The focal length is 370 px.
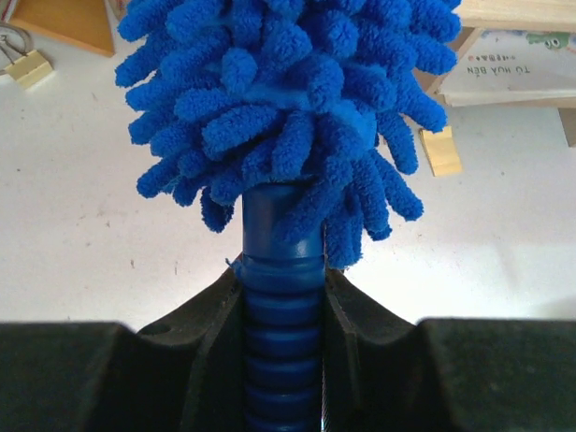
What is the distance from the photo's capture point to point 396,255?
518 millimetres

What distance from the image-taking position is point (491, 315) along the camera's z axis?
510mm

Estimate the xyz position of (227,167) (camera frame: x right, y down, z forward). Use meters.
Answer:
(-0.016, -0.013, 0.099)

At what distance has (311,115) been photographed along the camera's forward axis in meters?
0.091

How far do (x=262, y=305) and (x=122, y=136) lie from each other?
0.497 meters

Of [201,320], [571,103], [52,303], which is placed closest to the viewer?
[201,320]

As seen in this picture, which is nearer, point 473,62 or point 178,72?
point 178,72

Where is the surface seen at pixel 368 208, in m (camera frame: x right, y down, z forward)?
(0.022, -0.002, 0.099)

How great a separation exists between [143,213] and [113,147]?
109 millimetres

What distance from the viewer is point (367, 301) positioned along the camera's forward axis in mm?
95

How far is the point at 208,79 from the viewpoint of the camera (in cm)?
9.6

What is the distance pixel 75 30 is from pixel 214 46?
0.548 m

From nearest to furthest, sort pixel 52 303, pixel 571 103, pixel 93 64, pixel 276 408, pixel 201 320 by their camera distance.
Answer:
pixel 201 320
pixel 276 408
pixel 52 303
pixel 571 103
pixel 93 64

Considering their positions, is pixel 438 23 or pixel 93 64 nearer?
pixel 438 23

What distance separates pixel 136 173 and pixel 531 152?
61.7 centimetres

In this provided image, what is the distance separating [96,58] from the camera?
1.805 ft

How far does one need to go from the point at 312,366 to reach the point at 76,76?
1.951 ft

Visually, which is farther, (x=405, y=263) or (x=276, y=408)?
(x=405, y=263)

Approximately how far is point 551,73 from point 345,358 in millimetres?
551

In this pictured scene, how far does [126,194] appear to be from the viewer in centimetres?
49.9

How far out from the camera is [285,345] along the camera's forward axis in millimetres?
102

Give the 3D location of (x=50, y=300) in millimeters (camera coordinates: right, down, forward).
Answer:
(-296, 105, 451)

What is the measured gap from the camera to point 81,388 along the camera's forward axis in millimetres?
31
